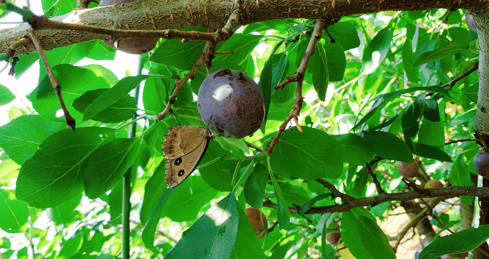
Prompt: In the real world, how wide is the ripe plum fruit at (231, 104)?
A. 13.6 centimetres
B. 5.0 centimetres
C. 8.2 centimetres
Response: B

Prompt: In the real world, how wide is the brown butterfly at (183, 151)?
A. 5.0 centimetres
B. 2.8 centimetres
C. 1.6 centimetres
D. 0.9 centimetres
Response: B

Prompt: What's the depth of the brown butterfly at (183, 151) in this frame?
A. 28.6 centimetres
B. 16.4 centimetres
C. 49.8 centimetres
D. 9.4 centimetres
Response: A

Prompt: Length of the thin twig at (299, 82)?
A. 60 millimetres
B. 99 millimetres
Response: B

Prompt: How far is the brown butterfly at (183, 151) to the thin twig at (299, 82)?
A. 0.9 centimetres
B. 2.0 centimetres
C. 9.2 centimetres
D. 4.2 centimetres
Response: C

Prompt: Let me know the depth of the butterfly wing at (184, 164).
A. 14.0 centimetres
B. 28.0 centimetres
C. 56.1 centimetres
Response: B

